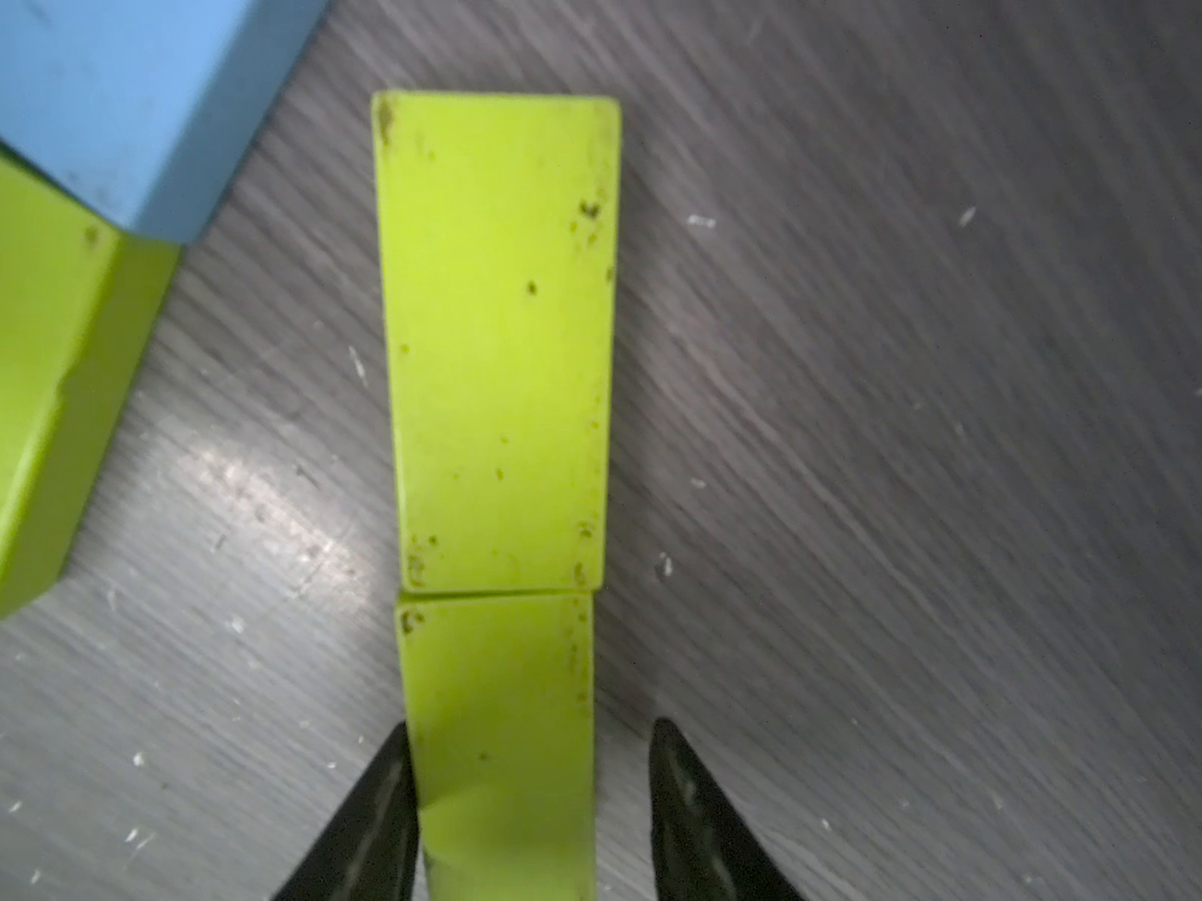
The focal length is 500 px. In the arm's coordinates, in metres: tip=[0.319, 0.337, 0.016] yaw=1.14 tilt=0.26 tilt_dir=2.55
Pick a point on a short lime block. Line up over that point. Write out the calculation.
Short lime block: at (501, 686)
Where the gripper would land: (551, 741)
Error right in the image ≈ -0.009 m
Error up in the image ≈ 0.021 m
Image right, in the arm's axes = (cos(yaw), sin(yaw)) = (cos(1.14), sin(1.14)) = (0.418, 0.909)
Image up, in the arm's axes = (-sin(yaw), cos(yaw)) = (-0.909, 0.418)
Move = error right × image right + error up × image up = -0.009 × (0.418, 0.909) + 0.021 × (-0.909, 0.418) = (-0.023, 0.001) m
New position = tip + move = (0.319, 0.337) + (-0.023, 0.001) = (0.296, 0.338) m
Length of the move = √((-0.023)² + 0.001²) = 0.023 m
Lined up before moving (within 0.02 m)? 0.023 ≥ 0.02, so no
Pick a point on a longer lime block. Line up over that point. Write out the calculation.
Longer lime block: at (496, 335)
Where the gripper would land: (551, 741)
Error right in the image ≈ -0.009 m
Error up in the image ≈ 0.070 m
Image right, in the arm's axes = (cos(yaw), sin(yaw)) = (cos(1.14), sin(1.14)) = (0.418, 0.909)
Image up, in the arm's axes = (-sin(yaw), cos(yaw)) = (-0.909, 0.418)
Move = error right × image right + error up × image up = -0.009 × (0.418, 0.909) + 0.070 × (-0.909, 0.418) = (-0.067, 0.021) m
New position = tip + move = (0.319, 0.337) + (-0.067, 0.021) = (0.252, 0.358) m
Length of the move = √((-0.067)² + 0.021²) = 0.070 m
Lined up before moving (within 0.02 m)? 0.070 ≥ 0.02, so no
